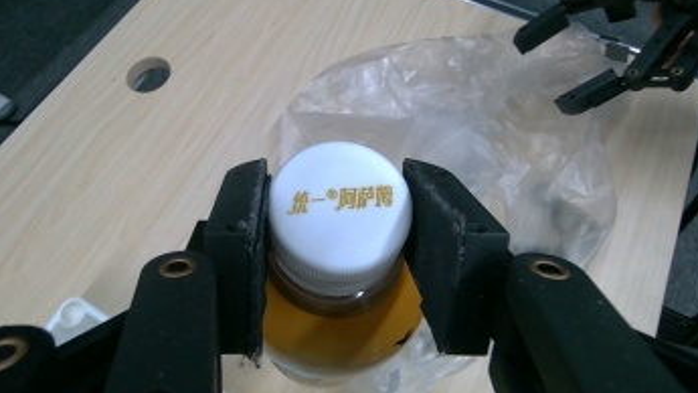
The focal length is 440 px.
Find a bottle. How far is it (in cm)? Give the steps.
Position in the image: (342, 315)
Opposite edges: (342, 142), (342, 381)
Size in the image = 381 - 142 = 239 px
True size: about 5.3 cm
Distance = focal length * true size / size in the image = 440 * 5.3 / 239 = 9.8 cm
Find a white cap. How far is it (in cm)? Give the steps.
Position in the image: (340, 195)
Opposite edges: (340, 142), (340, 294)
Size in the image = 294 - 142 = 152 px
True size: about 3.1 cm
Distance = focal length * true size / size in the image = 440 * 3.1 / 152 = 9.0 cm
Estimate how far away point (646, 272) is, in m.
0.351
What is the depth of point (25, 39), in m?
1.467
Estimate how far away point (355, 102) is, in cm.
40.3
